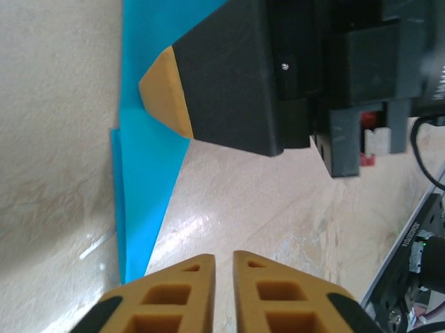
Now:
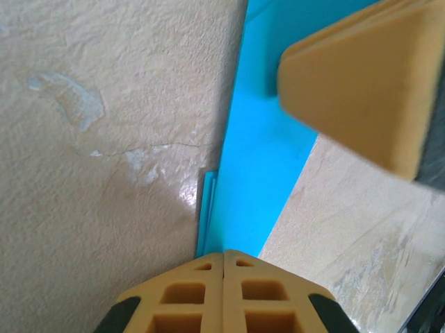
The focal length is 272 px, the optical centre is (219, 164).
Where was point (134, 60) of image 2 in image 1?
out of view
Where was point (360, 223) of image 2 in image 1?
[250, 220]
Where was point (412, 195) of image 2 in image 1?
[313, 183]
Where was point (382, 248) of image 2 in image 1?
[293, 235]
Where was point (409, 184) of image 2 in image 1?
[306, 175]
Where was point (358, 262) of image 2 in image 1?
[264, 253]
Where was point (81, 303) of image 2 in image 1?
out of view
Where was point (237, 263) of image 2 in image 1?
on the gripper
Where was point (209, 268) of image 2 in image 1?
on the gripper
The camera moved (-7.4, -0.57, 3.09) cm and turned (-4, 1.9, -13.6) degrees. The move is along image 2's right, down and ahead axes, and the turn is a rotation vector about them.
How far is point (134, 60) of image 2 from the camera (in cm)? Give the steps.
Same point in image 1: out of view, so can't triangulate
Depth by eye ~ 6.4 cm
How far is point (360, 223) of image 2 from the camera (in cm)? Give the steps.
Same point in image 1: (250, 220)
Lens distortion: small
Corrected for the turn = (250, 220) rotated by (4, -1.9, 13.6) degrees = (229, 205)
Disparity in x = 229 - 360 = -131 px
Pixels from centre = 229 - 219 = 10 px
Depth = (focal length * move right - pixels from centre * move ahead) / disparity = (272 * (-7.4) - 10 * 3.09) / (-131) = (-2012.8 - 30.9) / (-131) = -2043.7 / (-131) = 15.6 cm
